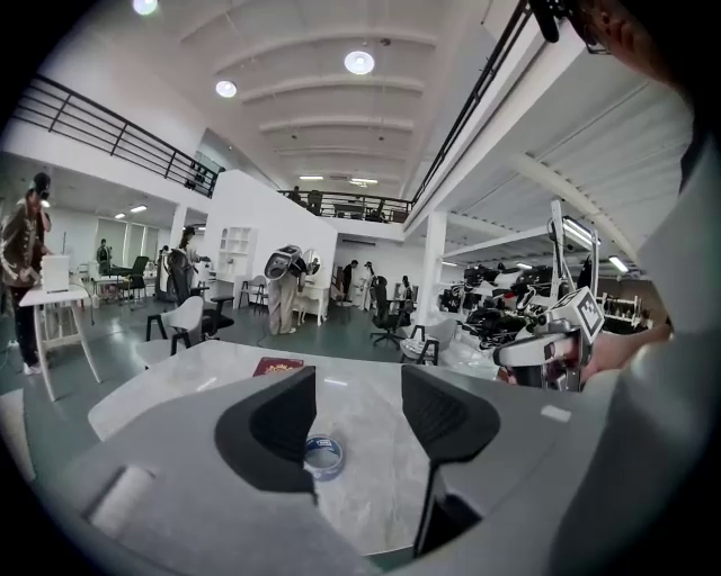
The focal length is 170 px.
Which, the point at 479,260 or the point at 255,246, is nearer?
the point at 479,260

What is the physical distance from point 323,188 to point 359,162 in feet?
7.828

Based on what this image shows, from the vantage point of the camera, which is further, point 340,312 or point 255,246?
point 340,312

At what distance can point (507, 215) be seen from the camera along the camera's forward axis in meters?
2.490

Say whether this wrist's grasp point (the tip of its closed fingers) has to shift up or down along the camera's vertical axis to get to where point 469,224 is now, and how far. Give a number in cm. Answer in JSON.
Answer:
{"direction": "up", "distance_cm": 128.1}

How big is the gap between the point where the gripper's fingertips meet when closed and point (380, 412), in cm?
47.6

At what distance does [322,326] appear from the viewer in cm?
335.5

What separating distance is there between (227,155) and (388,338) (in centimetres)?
867.1

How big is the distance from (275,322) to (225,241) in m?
2.835

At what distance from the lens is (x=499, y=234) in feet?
9.940

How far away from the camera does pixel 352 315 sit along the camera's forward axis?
457.4cm

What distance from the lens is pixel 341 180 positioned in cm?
753.9

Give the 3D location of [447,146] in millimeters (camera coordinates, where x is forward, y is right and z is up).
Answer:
(2408, 1614, 2543)

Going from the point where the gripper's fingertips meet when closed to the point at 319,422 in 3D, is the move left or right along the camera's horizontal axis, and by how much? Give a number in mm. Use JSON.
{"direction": "left", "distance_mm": 117}

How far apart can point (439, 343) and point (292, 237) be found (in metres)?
3.627

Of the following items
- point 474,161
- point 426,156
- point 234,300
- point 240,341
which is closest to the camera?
point 474,161

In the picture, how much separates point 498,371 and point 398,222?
479.4 cm

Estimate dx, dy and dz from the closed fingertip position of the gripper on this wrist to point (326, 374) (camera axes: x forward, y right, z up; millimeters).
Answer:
(508, -142, -302)

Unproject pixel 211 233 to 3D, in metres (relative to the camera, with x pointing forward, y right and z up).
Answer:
(3.706, -4.113, 1.416)

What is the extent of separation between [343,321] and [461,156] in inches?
148.19

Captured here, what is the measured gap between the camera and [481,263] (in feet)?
7.291

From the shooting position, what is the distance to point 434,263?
2.632 metres

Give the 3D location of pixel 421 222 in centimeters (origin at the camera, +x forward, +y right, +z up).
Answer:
(334.7, 130.3, 131.8)

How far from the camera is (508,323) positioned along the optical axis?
115.6cm

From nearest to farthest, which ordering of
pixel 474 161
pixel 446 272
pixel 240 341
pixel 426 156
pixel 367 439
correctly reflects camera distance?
pixel 367 439 → pixel 474 161 → pixel 240 341 → pixel 426 156 → pixel 446 272

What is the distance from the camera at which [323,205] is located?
5.570 m

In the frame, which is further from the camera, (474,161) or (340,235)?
(340,235)
